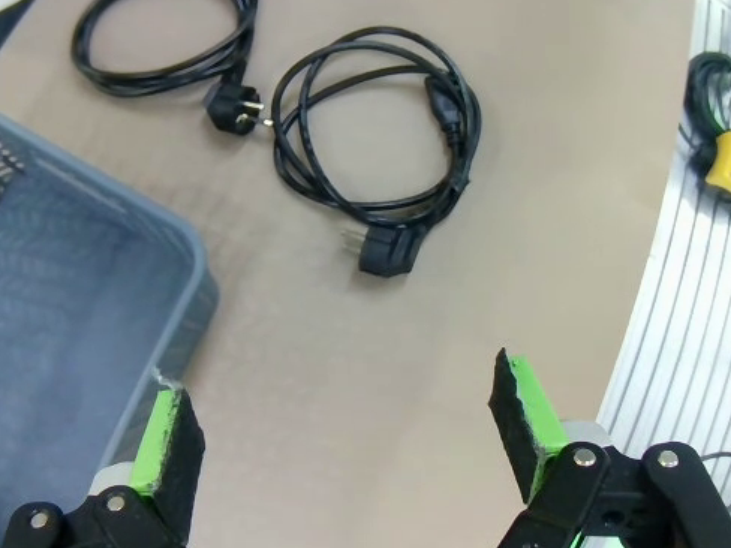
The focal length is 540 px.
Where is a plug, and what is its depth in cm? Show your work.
Location: (388, 250)
Edges: (384, 228), (384, 276)
Apparent span = 276 - 228 = 48 px
Real span ≈ 3.3 cm
Depth = focal length × real span / apparent span = 540 × 3.3 / 48 = 37.1 cm
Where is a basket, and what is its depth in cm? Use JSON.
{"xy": [42, 295], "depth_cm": 36.4}
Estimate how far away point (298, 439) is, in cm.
36.7
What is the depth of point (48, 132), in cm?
39.0
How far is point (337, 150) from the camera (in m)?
0.41
